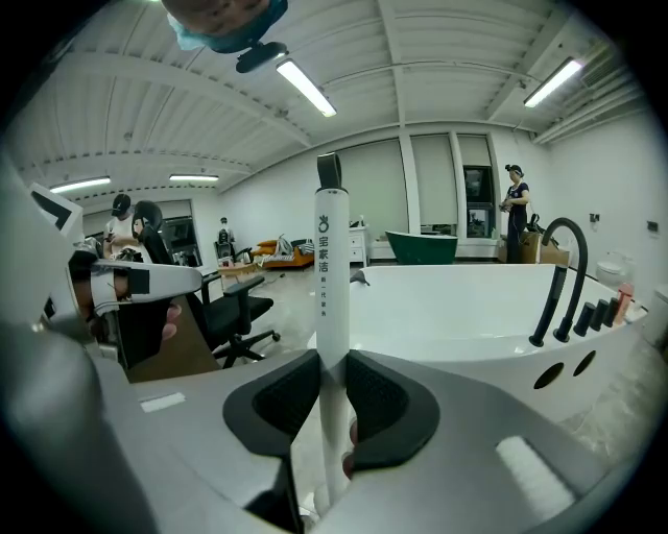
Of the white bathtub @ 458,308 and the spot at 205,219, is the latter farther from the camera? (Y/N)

Y.

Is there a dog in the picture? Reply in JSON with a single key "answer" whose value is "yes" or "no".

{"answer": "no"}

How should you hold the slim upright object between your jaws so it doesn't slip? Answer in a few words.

Firmly and upright, without crushing it.

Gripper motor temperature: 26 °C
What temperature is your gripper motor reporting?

My gripper motor is reporting 26 °C.

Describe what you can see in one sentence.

A gripper holds a slim white stick with a black top in a bright room with bathtubs, an office chair and several people.

